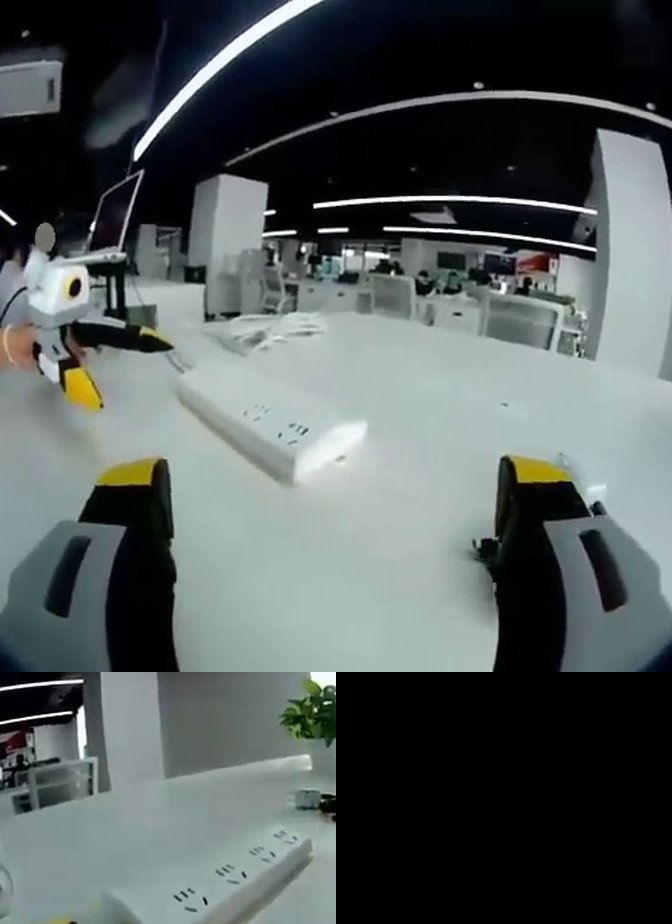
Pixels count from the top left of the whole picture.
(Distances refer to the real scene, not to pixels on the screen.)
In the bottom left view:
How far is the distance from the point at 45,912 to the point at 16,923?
34mm

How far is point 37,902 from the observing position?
0.804ft

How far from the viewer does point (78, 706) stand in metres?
5.127

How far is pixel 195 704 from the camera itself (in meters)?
3.289

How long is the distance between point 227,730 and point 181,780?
2.119 metres

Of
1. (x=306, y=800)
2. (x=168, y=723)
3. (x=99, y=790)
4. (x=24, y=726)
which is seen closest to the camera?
(x=306, y=800)

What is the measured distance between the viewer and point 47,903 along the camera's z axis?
0.792 feet

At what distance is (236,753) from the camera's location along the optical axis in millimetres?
2910

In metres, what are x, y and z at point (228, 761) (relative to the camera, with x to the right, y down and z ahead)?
(0.712, -0.428, 3.031)

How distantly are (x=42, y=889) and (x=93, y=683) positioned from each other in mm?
2830

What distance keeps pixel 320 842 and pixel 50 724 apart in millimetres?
6083

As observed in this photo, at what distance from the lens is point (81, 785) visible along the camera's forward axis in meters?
1.544

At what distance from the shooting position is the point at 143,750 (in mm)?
2866

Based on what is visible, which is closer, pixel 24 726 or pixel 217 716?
pixel 217 716

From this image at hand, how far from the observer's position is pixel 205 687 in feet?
10.137

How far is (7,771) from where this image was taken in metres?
3.990

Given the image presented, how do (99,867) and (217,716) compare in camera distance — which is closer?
(99,867)

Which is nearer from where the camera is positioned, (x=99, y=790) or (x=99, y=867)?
(x=99, y=867)

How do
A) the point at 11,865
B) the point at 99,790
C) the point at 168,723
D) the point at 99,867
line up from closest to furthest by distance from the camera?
the point at 99,867
the point at 11,865
the point at 99,790
the point at 168,723

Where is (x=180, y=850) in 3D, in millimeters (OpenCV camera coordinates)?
(15, 69, 342)

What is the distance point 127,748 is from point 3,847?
2.380m

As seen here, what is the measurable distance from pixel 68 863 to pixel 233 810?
31.6 centimetres

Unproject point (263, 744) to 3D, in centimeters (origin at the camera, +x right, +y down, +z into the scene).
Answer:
(98.8, -56.8, 258.9)
